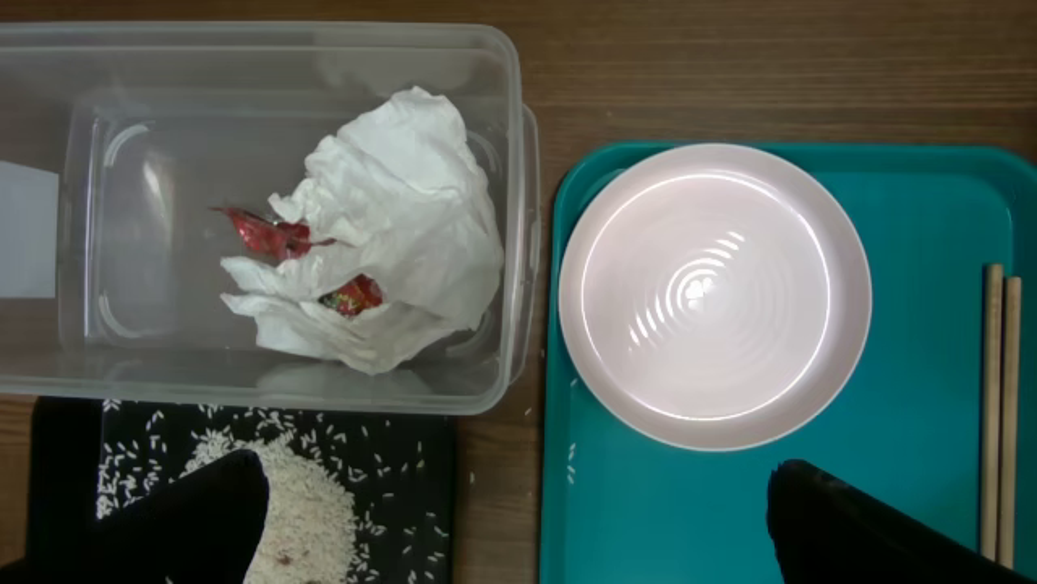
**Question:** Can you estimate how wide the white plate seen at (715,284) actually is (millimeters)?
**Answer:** It's about 184 millimeters across.

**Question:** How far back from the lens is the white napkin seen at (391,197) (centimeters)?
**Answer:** Its depth is about 32.4 centimeters.

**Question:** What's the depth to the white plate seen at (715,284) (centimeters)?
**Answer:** About 33.2 centimeters from the camera.

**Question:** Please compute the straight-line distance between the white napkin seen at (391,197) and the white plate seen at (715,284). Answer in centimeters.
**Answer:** 21.0 centimeters or so.

